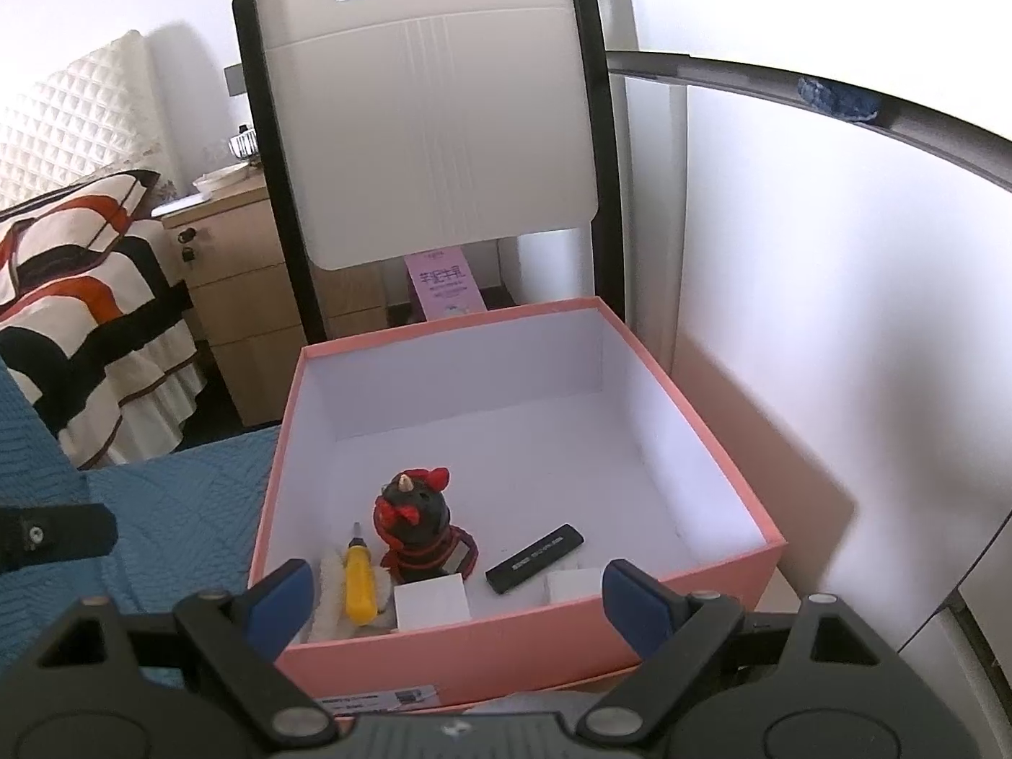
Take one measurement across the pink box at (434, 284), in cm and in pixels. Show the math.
Actual size ≈ 17.0 cm
Edge pixels: (410, 289), (473, 278)
Size in pixels = √((473 − 410)² + (289 − 278)²) = 64 px
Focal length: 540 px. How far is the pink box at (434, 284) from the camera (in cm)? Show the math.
Distance from the camera = focal length × actual size / size in pixels = 540 × 17.0 / 64 = 143.4 cm
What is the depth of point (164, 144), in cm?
108.3
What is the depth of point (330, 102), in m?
0.413
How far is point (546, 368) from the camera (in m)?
0.559
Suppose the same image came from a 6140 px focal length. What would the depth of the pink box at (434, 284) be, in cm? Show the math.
Distance from the camera = focal length × actual size / size in pixels = 6140 × 17.0 / 64 = 1630.9 cm
